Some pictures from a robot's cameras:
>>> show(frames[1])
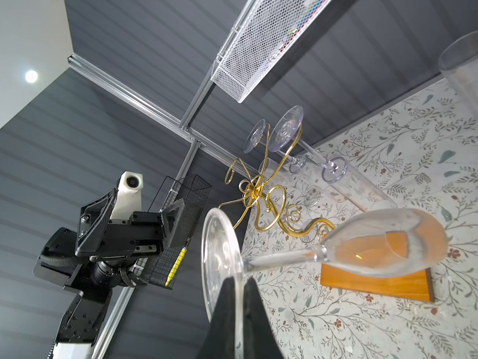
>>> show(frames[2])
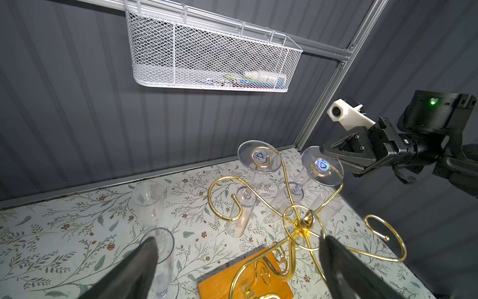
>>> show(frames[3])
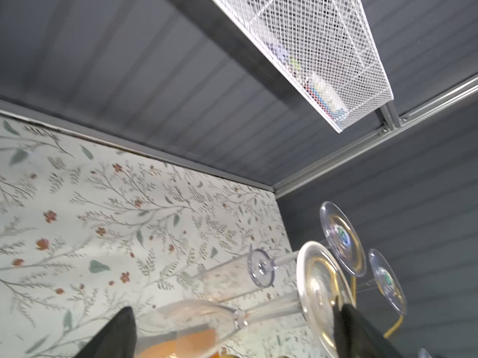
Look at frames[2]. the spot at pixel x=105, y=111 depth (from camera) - 43 centimeters.
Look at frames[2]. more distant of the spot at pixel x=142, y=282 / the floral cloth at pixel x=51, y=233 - The floral cloth at pixel x=51, y=233.
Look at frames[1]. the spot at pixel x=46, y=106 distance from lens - 72 centimeters.
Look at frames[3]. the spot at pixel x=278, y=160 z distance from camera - 84 centimeters.
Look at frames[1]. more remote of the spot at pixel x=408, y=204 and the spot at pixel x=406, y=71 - The spot at pixel x=406, y=71.
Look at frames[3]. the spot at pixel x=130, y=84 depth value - 44 centimeters.
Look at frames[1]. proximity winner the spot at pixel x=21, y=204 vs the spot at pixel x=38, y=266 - The spot at pixel x=38, y=266.
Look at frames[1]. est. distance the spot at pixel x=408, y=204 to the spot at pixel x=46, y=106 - 113 centimeters.
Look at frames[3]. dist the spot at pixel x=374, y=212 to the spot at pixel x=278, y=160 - 34 centimeters.
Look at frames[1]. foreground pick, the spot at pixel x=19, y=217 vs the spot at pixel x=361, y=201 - The spot at pixel x=361, y=201.
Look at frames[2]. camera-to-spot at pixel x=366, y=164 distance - 28 centimeters.
